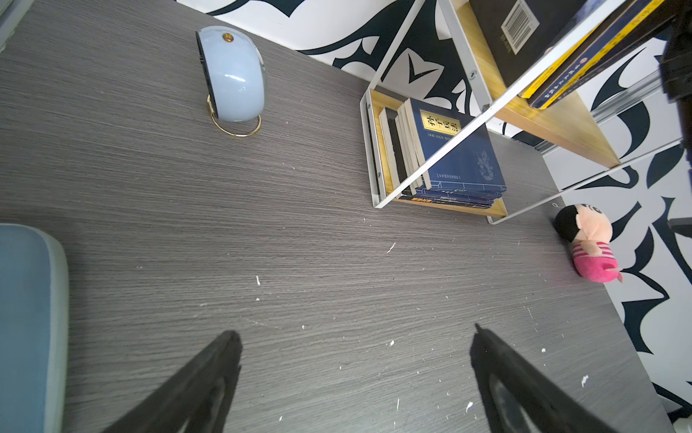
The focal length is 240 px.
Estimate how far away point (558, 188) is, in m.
0.798
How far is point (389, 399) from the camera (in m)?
0.273
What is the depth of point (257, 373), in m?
0.227
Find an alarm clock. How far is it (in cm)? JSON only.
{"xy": [231, 62], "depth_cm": 23.7}
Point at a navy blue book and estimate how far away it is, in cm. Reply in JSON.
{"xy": [467, 172], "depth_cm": 36.8}
